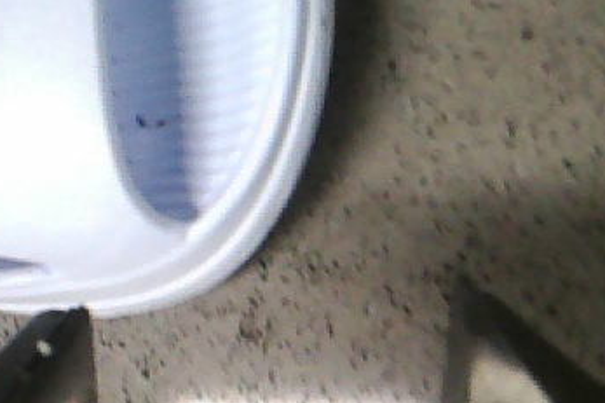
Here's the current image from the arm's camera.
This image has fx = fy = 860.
Q: does the tool need to go right to center on the slipper
A: no
Q: How much farther forward along the gripper's pointing direction is the slipper than the fingertips? Roughly is fine.
A: about 8 centimeters
